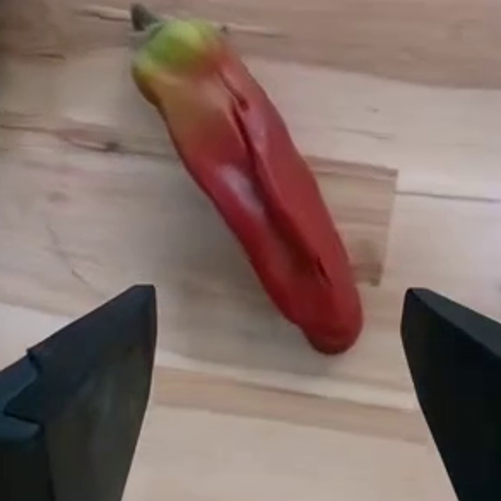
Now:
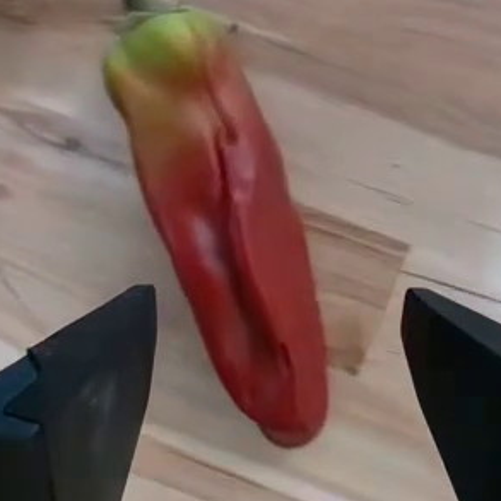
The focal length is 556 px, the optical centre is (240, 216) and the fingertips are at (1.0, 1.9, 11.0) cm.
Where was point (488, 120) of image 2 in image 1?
[435, 60]
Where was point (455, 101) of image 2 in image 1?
[407, 51]
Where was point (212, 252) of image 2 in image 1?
[248, 194]
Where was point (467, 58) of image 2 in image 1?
[408, 17]
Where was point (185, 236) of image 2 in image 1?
[224, 187]
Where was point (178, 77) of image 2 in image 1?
[195, 66]
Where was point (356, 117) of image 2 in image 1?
[333, 77]
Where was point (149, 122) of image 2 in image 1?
[179, 104]
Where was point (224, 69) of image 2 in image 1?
[227, 55]
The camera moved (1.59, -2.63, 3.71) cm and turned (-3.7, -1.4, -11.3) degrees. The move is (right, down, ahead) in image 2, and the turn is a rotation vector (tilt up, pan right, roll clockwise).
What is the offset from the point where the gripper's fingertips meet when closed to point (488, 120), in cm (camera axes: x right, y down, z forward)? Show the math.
Same point in image 1: (435, 60)
Lens distortion: small
Corrected for the turn = (435, 60) rotated by (3.7, 1.4, 11.3) degrees = (485, 63)
Shift in y = 63 − 120 = -57 px
Pixels from centre = 63 − 216 = -153 px
Depth = (focal length × move down − pixels from centre × move ahead) / shift = (556 × (-2.63) − (-153) × 3.71) / (-57) = (-1462.28 − (-567.63)) / (-57) = -894.65 / (-57) = 15.7 cm
Right of the camera = (x − centre x) × depth / focal length = (488 − 240) × 15.7 / 556 = 7.0 cm
Down from the camera = (y − centre y) × depth / focal length = (120 − 216) × 15.7 / 556 = -2.7 cm
Offset = (right, down, depth) − fingertips = (7.0, -2.7, 15.7) − (1.0, 1.9, 11.0) = (6.0, -4.6, 4.7) cm
Would closing now pinch that exact spot? no
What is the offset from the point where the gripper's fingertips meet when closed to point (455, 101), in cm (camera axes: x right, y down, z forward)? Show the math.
Same point in image 1: (407, 51)
Lens distortion: small
Corrected for the turn = (407, 51) rotated by (3.7, 1.4, 11.3) degrees = (459, 48)
Shift in y = 48 − 101 = -53 px
Pixels from centre = 48 − 216 = -168 px
Depth = (focal length × move down − pixels from centre × move ahead) / shift = (556 × (-2.63) − (-168) × 3.71) / (-53) = (-1462.28 − (-623.28)) / (-53) = -839 / (-53) = 15.8 cm
Right of the camera = (x − centre x) × depth / focal length = (455 − 240) × 15.8 / 556 = 6.1 cm
Down from the camera = (y − centre y) × depth / focal length = (101 − 216) × 15.8 / 556 = -3.3 cm
Offset = (right, down, depth) − fingertips = (6.1, -3.3, 15.8) − (1.0, 1.9, 11.0) = (5.1, -5.2, 4.8) cm
Would closing now pinch that exact spot? no
